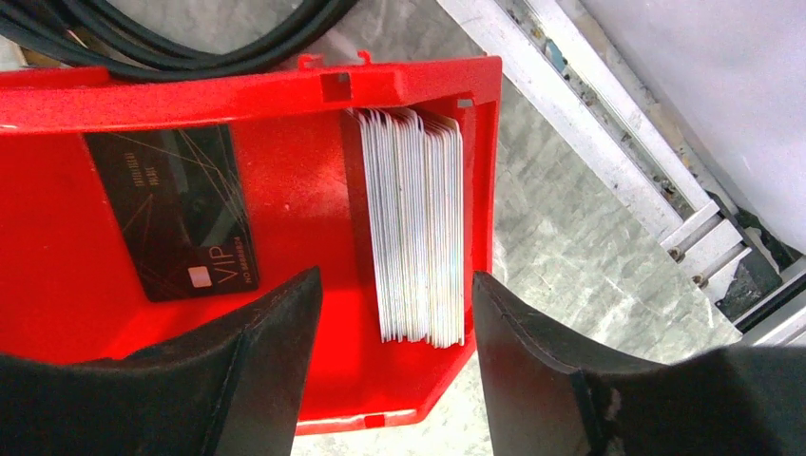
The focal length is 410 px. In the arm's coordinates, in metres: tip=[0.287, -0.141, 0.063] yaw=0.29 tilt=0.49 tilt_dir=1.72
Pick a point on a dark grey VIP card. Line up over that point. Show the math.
Dark grey VIP card: pixel (166, 168)
Going straight down, the gripper lands at: (394, 277)
Gap right in the picture ≈ -0.093 m
Gap up in the picture ≈ 0.032 m
Picture right, in the arm's axes = (cos(yaw), sin(yaw)) = (cos(0.29), sin(0.29)) = (0.958, 0.286)
Picture up, in the arm's axes = (-sin(yaw), cos(yaw)) = (-0.286, 0.958)
Move = gap right · picture right + gap up · picture up = -0.093 · (0.958, 0.286) + 0.032 · (-0.286, 0.958) = (-0.098, 0.004) m
Target = tip + move = (0.287, -0.141) + (-0.098, 0.004) = (0.189, -0.137) m
Length of the move = √((-0.098)² + 0.004²) = 0.098 m
Lined up to begin with (within 0.02 m)? 0.098 ≥ 0.02, so no
